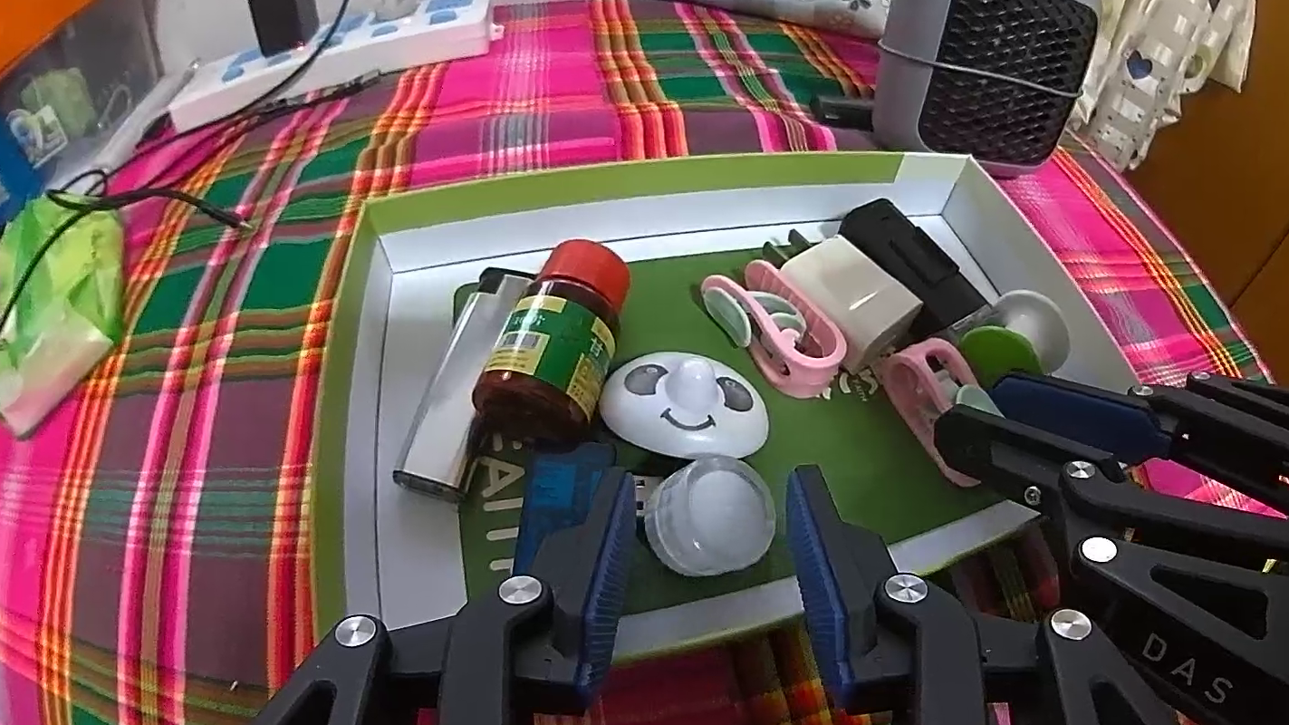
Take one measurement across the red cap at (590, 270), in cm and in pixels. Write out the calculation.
Real span ≈ 2.5 cm
Edges: (551, 253), (629, 287)
Span in pixels = √((629 - 551)² + (287 - 253)²) = 85 px
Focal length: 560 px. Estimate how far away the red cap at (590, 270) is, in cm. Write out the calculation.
Distance from the camera = focal length × real span / span in pixels = 560 × 2.5 / 85 = 16.5 cm
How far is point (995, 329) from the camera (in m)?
0.162
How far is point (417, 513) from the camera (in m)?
0.132
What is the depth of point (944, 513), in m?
0.150
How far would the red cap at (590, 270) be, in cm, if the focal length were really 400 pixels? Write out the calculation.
Distance from the camera = focal length × real span / span in pixels = 400 × 2.5 / 85 = 11.8 cm
